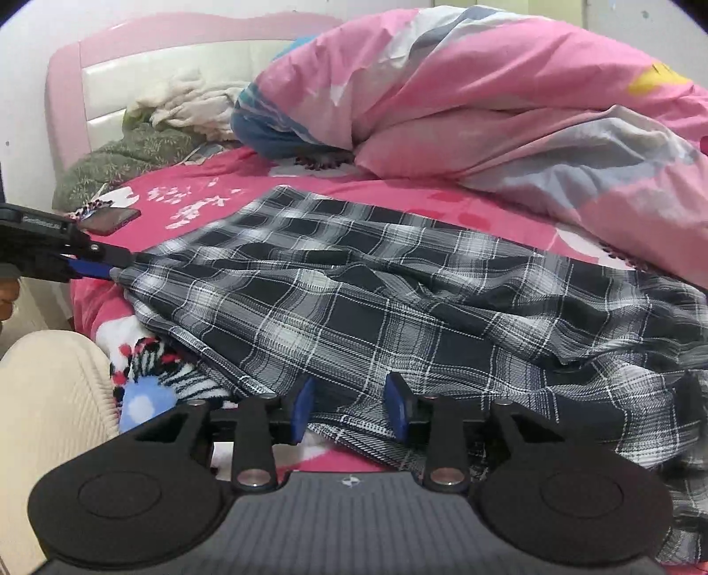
What's farther from the viewpoint: the bunched pink duvet at pixel [509, 102] or the black-and-white plaid garment at pixel [398, 292]?
=> The bunched pink duvet.
Now determine: the spot at pixel [403, 265] or the spot at pixel [159, 60], which is farther from the camera?
=> The spot at pixel [159, 60].
Where along the depth axis is the spot at pixel [379, 458], counting from the camera, in mm?
=> 126 millimeters.
depth from camera for the spot at pixel [275, 349]
In mm, please.
=> 168 millimeters.
What's the depth to the spot at pixel [472, 364], in mm?
=> 160 millimeters.
Please report the distance between the lens and the spot at pixel [482, 155]. In mm, please.
=> 416 millimeters.
what is distance of the spot at pixel [106, 220] to the camera
In mm, please.
=> 435 millimeters.
Based on this photo, what's the distance between the spot at pixel [482, 155] and the bunched pink duvet at pixel [509, 102], in mm?
=> 92 millimeters.
